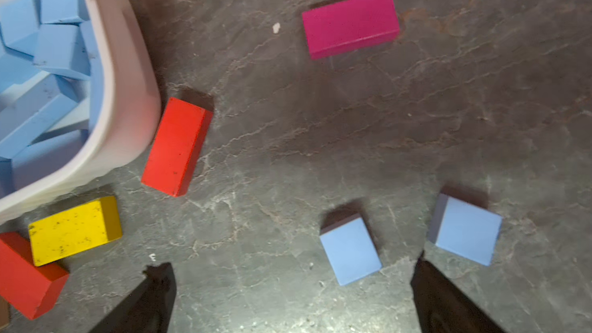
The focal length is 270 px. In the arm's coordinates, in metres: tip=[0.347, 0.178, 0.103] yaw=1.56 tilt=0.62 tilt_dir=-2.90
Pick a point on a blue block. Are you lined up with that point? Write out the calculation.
Blue block: pixel (465, 227)
Where the gripper would land, going straight down: (315, 228)
Offset right in the picture ≈ 0.089 m
Offset up in the picture ≈ 0.006 m
Picture right, in the arm's axes = (cos(yaw), sin(yaw)) = (cos(1.56), sin(1.56)) = (0.011, 1.000)
Picture up, in the arm's axes = (-sin(yaw), cos(yaw)) = (-1.000, 0.011)
Move = offset right * picture right + offset up * picture up = 0.089 * (0.011, 1.000) + 0.006 * (-1.000, 0.011) = (-0.005, 0.089) m
Goal = tip + move = (0.347, 0.178) + (-0.005, 0.089) = (0.342, 0.267) m
Length of the move = sqrt((-0.005)^2 + 0.089^2) = 0.089 m
Lined up (within 0.02 m)? 0.089 >= 0.02, so no
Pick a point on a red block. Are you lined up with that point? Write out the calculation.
Red block: pixel (185, 123)
Where the gripper would land, going straight down: (315, 228)
Offset right in the picture ≈ -0.089 m
Offset up in the picture ≈ 0.065 m
Picture right, in the arm's axes = (cos(yaw), sin(yaw)) = (cos(1.56), sin(1.56)) = (0.011, 1.000)
Picture up, in the arm's axes = (-sin(yaw), cos(yaw)) = (-1.000, 0.011)
Move = offset right * picture right + offset up * picture up = -0.089 * (0.011, 1.000) + 0.065 * (-1.000, 0.011) = (-0.066, -0.088) m
Goal = tip + move = (0.347, 0.178) + (-0.066, -0.088) = (0.281, 0.090) m
Length of the move = sqrt((-0.066)^2 + (-0.088)^2) = 0.110 m
Lined up (within 0.02 m)? 0.110 >= 0.02, so no
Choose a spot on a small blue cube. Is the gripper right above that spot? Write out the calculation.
Small blue cube: pixel (62, 0)
Where the gripper would land, going straight down: (315, 228)
Offset right in the picture ≈ -0.177 m
Offset up in the picture ≈ 0.146 m
Picture right, in the arm's axes = (cos(yaw), sin(yaw)) = (cos(1.56), sin(1.56)) = (0.011, 1.000)
Picture up, in the arm's axes = (-sin(yaw), cos(yaw)) = (-1.000, 0.011)
Move = offset right * picture right + offset up * picture up = -0.177 * (0.011, 1.000) + 0.146 * (-1.000, 0.011) = (-0.148, -0.175) m
Goal = tip + move = (0.347, 0.178) + (-0.148, -0.175) = (0.199, 0.003) m
Length of the move = sqrt((-0.148)^2 + (-0.175)^2) = 0.229 m
Lined up (within 0.02 m)? 0.229 >= 0.02, so no
